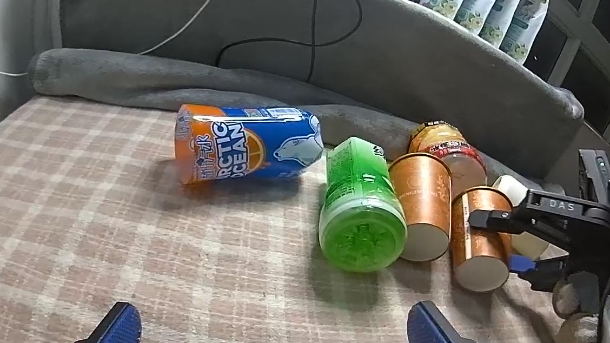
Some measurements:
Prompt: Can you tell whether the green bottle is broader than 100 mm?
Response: no

